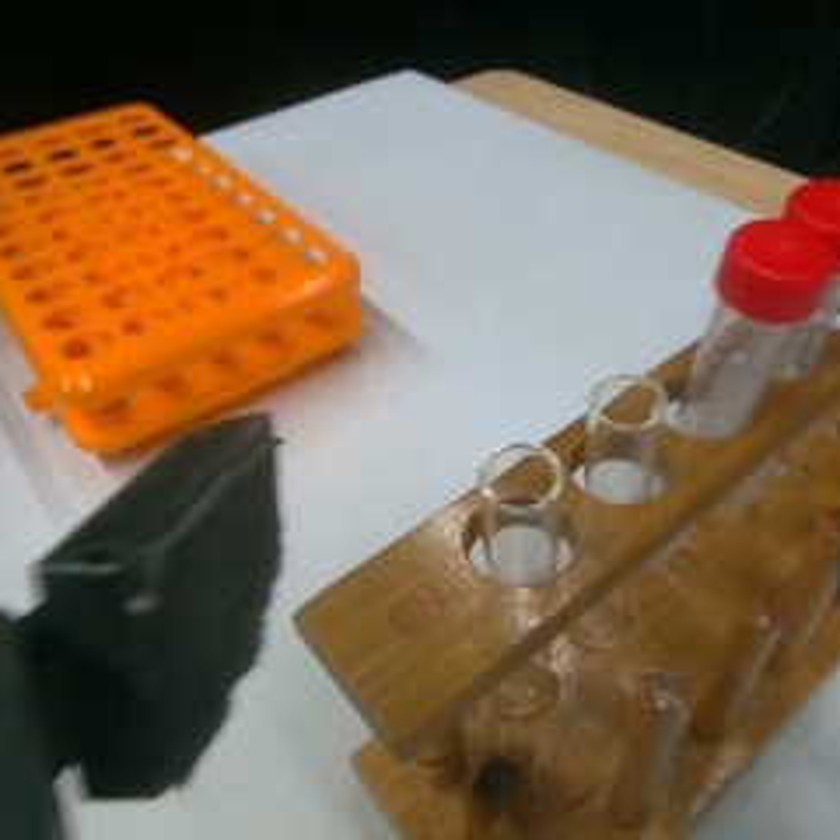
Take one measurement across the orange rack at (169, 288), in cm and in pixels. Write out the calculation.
Actual size: about 12.6 cm
Edges: (4, 321), (261, 186)
Size in the image = sqrt((261 - 4)^2 + (321 - 186)^2) = 290 px
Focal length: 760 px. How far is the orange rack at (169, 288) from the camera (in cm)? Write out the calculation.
Depth = focal length * actual size / size in the image = 760 * 12.6 / 290 = 33.0 cm
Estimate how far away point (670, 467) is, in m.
0.17
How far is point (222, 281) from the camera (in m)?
0.30
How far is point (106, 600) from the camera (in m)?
0.06
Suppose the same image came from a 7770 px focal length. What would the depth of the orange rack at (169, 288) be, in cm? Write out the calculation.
Depth = focal length * actual size / size in the image = 7770 * 12.6 / 290 = 337.6 cm
